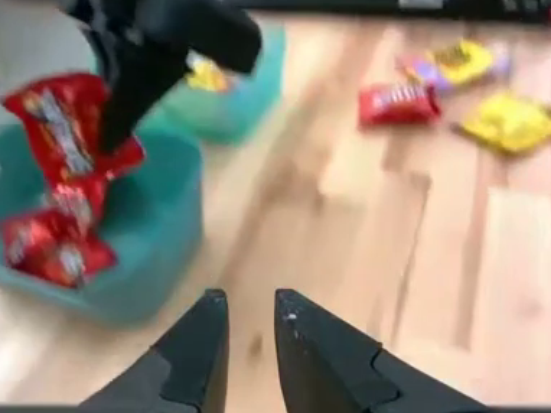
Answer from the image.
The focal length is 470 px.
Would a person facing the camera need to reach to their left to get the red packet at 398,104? yes
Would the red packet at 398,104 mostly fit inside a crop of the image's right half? yes
